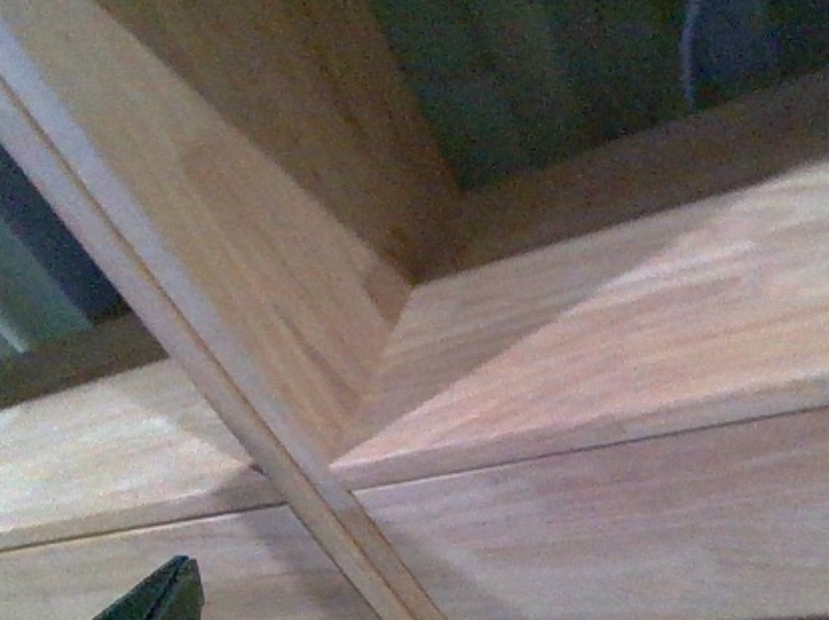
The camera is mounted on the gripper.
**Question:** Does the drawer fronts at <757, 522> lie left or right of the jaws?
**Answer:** right

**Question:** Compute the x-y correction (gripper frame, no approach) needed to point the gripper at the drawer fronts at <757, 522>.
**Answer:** right 4.9 inches, down 5.8 inches

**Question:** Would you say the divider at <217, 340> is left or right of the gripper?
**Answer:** left

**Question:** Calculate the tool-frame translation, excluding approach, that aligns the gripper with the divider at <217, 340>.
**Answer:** left 4.5 inches, down 3.2 inches

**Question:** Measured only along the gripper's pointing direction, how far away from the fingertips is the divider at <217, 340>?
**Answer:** roughly 9.7 inches

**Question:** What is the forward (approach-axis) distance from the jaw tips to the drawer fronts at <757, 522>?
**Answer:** roughly 7.9 inches

